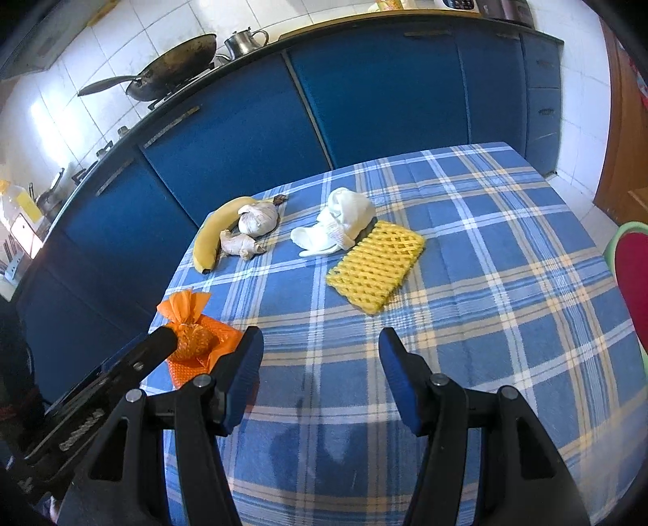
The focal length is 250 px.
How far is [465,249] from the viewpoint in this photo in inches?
7.73

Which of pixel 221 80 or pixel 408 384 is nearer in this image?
pixel 408 384

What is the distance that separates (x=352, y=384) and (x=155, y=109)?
59.2cm

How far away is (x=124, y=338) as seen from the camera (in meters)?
0.739

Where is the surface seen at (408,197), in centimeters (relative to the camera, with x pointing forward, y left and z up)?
(26.4, -9.8, 8.0)

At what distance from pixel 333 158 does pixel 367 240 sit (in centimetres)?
42.7

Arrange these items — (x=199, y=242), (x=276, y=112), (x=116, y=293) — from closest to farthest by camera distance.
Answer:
(x=199, y=242)
(x=276, y=112)
(x=116, y=293)

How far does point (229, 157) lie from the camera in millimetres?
496

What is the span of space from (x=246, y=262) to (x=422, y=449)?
0.266m

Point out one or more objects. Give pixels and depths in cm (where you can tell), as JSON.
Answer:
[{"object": "garlic bulb", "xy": [257, 218], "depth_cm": 29.7}, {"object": "yellow foam fruit net", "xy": [374, 268]}, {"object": "crumpled white tissue", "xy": [338, 228], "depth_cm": 22.3}, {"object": "banana", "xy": [215, 235], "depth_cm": 32.8}]

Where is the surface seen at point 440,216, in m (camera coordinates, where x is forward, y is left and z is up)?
(0.230, -0.121, 0.052)

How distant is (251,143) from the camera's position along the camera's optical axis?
0.490 meters

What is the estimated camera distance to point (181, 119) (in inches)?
15.51

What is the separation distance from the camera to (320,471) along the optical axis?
12.5 cm

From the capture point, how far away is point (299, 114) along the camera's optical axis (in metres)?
0.476

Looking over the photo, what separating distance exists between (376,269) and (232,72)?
1.615 ft

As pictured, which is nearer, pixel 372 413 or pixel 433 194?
pixel 372 413

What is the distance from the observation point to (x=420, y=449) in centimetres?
11.5
